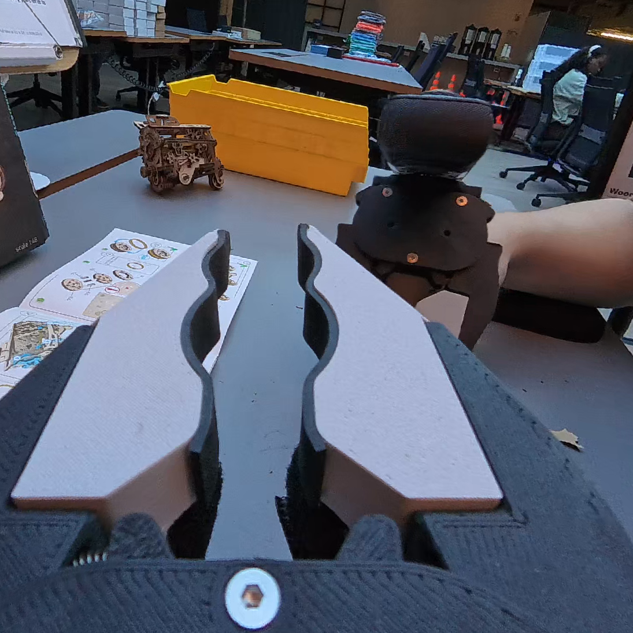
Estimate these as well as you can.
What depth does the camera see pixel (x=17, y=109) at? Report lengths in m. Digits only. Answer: 3.313
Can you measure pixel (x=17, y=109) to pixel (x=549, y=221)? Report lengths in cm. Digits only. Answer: 419.1
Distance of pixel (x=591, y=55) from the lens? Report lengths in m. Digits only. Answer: 4.025
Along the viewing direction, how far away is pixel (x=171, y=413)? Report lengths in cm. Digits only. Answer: 7.6
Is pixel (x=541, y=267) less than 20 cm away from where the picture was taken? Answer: No.
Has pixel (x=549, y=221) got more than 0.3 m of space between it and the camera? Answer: Yes.
